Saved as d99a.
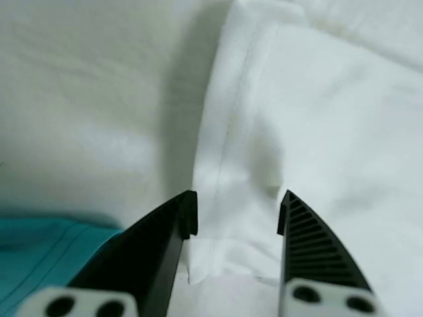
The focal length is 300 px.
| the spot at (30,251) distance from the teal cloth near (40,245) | 0.7 centimeters |
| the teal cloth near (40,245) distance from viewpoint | 16.0 centimeters |
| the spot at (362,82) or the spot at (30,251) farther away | The spot at (30,251) |
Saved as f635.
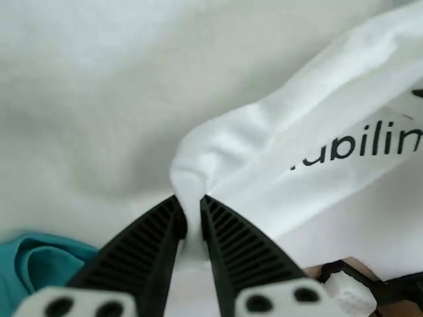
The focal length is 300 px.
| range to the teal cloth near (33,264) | 18.4 centimeters |
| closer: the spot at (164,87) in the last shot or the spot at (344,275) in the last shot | The spot at (164,87) in the last shot |
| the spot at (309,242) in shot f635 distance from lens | 22.0 centimeters |
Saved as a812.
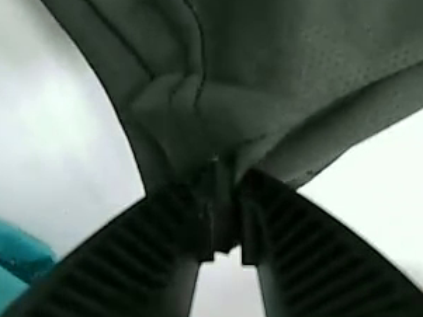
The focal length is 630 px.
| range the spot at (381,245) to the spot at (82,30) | 12.6 centimeters |
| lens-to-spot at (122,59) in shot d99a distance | 12.6 centimeters |
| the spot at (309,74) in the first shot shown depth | 13.1 centimeters |
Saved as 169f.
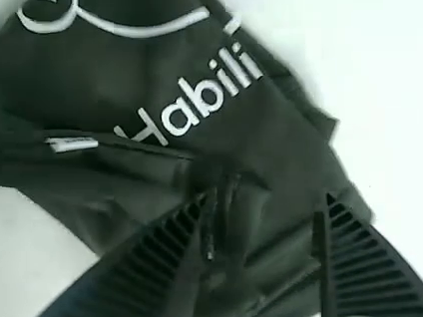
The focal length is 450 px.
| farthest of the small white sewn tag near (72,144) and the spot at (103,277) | The small white sewn tag near (72,144) |
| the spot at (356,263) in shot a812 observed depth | 10.0 centimeters |
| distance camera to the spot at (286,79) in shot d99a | 13.2 centimeters |
